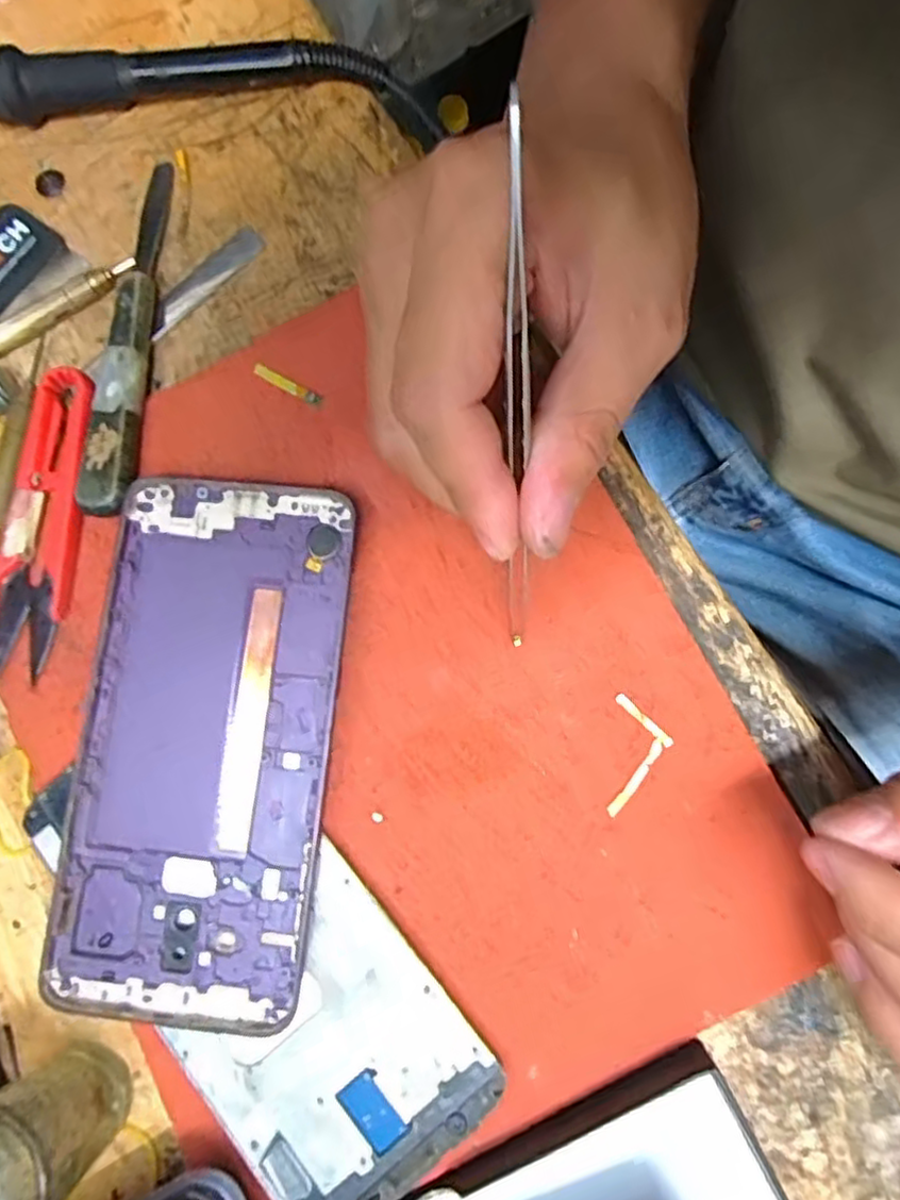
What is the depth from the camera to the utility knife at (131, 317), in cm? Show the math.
Edges: (153, 170), (102, 516)
Physical span across the line of sight ≈ 11.9 cm
Span in the image = √((153 − 102)² + (516 − 170)²) = 350 px
Focal length ≈ 710 px
Distance = focal length × physical span / span in the image = 710 × 11.9 / 350 = 24.1 cm
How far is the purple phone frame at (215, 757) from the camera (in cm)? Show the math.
Edges: (239, 482), (165, 1024)
Physical span across the line of sight ≈ 16.5 cm
Span in the image = √((239 − 165)² + (1024 − 482)²) = 547 px
Distance = focal length × physical span / span in the image = 710 × 16.5 / 547 = 21.4 cm
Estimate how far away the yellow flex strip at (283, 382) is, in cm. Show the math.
Edges: (253, 368), (320, 403)
Physical span across the line of sight ≈ 2.5 cm
Span in the image = √((320 − 253)² + (403 − 368)²) = 76 px
Distance = focal length × physical span / span in the image = 710 × 2.5 / 76 = 23.4 cm
